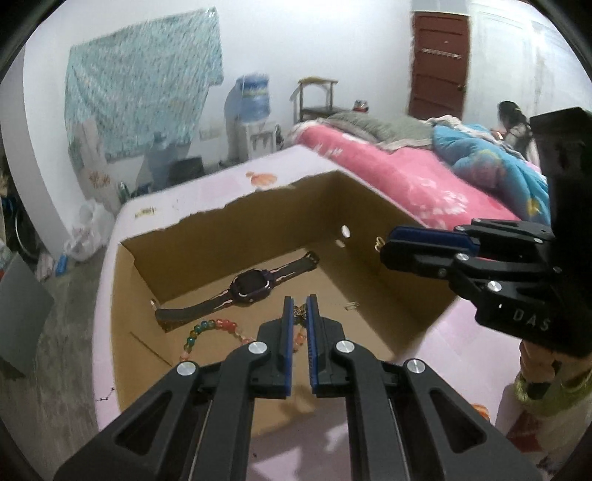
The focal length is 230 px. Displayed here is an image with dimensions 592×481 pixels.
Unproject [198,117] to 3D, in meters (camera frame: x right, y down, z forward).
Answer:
(-0.758, -1.034, 1.451)

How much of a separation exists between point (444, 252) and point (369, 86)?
2.605 metres

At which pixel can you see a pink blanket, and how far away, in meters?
[407,174], 0.460 meters

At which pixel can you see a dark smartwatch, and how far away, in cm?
(252, 285), 27.8 cm

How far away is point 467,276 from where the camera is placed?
0.083 m

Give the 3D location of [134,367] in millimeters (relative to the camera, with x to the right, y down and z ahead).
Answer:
(-125, 92, 127)

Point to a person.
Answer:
[514,122]

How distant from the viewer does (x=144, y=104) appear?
1.147m

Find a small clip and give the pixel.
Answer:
(352, 305)

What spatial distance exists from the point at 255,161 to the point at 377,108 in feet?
7.549

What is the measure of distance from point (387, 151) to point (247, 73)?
5.022 feet

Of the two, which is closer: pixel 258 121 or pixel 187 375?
pixel 187 375

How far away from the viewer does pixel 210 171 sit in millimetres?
1714

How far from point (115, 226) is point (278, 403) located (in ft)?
1.684

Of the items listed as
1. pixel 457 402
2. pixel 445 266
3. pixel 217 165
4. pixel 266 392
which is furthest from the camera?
pixel 217 165

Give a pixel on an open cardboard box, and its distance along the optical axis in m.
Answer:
[259, 229], 0.286 m

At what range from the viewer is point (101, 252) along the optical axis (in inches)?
39.90

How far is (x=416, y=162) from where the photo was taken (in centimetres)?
53.9

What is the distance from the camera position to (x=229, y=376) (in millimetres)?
64

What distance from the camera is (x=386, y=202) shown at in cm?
23.9

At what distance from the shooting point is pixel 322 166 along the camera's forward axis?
0.540 meters

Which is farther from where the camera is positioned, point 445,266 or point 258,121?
point 258,121
